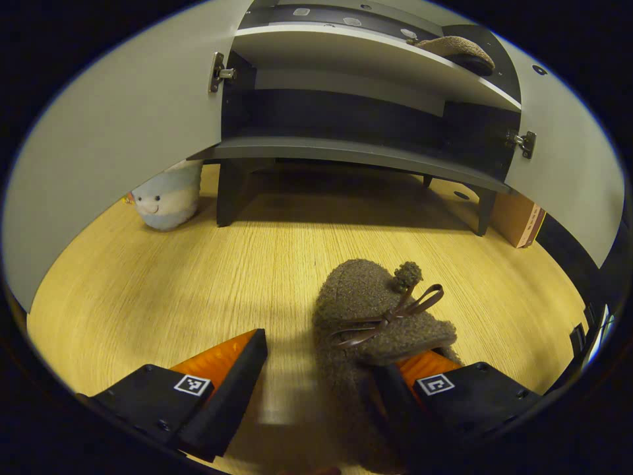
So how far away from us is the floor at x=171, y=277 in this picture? 21.3 cm
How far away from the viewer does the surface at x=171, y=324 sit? 16.2 cm
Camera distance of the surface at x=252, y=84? 34.9 cm
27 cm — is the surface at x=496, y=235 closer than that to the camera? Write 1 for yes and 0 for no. 0
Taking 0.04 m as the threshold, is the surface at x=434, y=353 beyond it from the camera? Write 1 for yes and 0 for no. 1
